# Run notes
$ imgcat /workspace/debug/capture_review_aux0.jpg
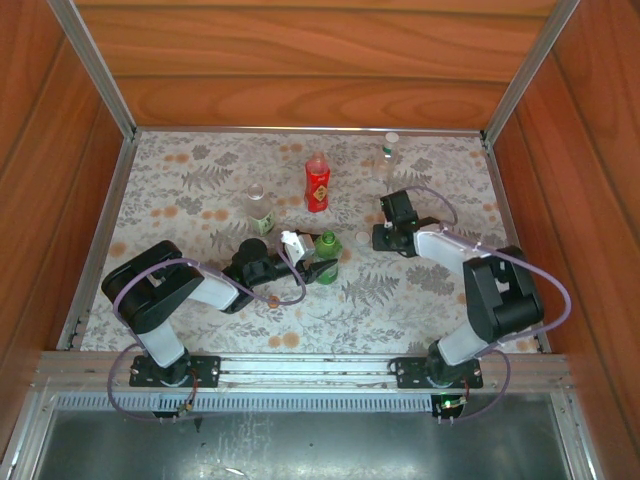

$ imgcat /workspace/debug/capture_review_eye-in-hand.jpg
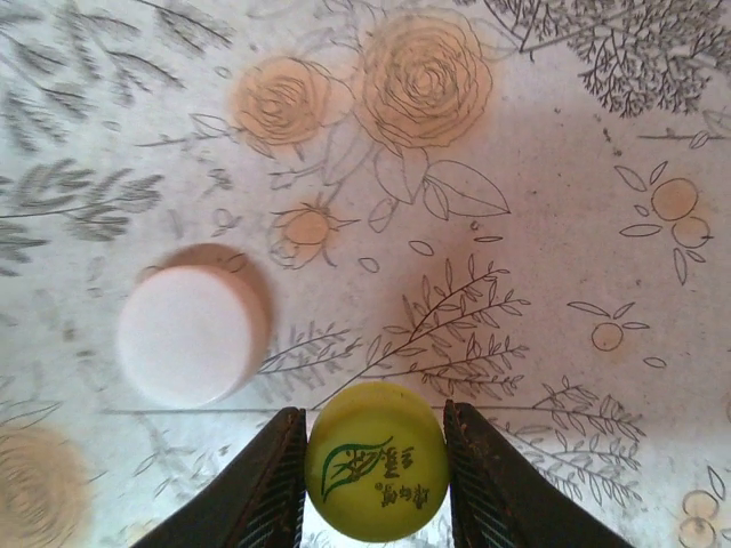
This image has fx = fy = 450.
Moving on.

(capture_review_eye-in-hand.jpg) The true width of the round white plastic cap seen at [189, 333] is 4.1 cm.
